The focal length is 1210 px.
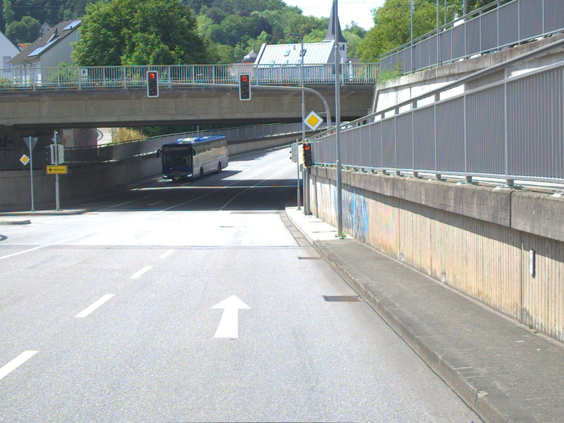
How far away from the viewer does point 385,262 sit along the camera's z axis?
70.2 ft

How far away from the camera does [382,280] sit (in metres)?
17.5

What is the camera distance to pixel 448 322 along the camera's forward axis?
40.2 feet

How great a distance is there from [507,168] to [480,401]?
17.4ft

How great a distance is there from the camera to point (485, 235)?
1394 centimetres

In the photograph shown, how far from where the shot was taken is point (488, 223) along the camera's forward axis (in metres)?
13.9

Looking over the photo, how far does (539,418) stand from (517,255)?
513 cm

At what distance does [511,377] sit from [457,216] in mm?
7493

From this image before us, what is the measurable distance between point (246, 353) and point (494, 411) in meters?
3.67

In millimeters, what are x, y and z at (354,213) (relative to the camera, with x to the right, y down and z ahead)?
(2100, 69, 35053)

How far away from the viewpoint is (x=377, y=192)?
2736 centimetres

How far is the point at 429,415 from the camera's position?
801 centimetres

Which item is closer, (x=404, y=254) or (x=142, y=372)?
(x=142, y=372)

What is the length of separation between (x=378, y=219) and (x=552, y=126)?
54.5 ft

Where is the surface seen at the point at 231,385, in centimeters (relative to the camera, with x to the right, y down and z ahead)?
(-39, 132, 923)

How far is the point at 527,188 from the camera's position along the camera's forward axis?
1237cm

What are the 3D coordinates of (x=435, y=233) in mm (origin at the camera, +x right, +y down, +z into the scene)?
(2303, 332, 18233)

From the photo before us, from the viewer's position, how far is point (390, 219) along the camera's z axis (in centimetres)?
2484

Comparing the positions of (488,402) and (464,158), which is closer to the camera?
(488,402)

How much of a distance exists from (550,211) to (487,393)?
2671mm

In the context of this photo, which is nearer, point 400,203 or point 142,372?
point 142,372

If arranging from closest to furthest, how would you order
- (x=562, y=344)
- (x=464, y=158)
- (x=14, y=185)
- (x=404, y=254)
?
1. (x=562, y=344)
2. (x=464, y=158)
3. (x=404, y=254)
4. (x=14, y=185)

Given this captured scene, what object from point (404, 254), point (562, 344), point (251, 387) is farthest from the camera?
point (404, 254)
